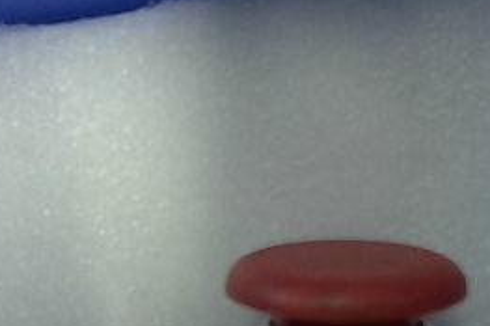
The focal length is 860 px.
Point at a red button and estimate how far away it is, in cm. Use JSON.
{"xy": [334, 295], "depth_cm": 12.5}
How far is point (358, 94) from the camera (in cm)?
15.8
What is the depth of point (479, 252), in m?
0.159
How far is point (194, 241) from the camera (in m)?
0.159
